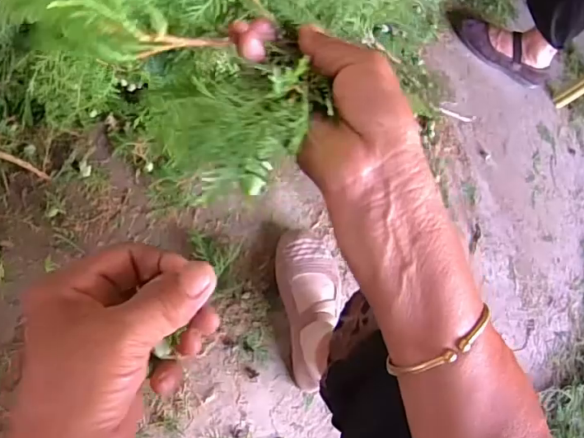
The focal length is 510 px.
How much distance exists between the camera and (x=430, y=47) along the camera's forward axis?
95.8 cm

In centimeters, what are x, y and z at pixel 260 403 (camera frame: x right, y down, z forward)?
(-3.3, 26.3, 70.6)

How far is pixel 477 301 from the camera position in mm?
263

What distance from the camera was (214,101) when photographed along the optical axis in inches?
8.96

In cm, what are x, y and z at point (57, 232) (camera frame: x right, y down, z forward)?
(-32.8, 1.8, 65.7)

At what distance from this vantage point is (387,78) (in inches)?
10.02

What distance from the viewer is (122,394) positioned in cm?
20.2

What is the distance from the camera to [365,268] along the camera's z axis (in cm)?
25.8

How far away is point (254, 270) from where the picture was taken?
2.405 ft

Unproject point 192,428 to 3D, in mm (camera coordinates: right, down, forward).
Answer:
(-126, 295, 668)

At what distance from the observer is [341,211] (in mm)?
253

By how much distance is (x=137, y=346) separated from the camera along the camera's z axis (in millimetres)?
205
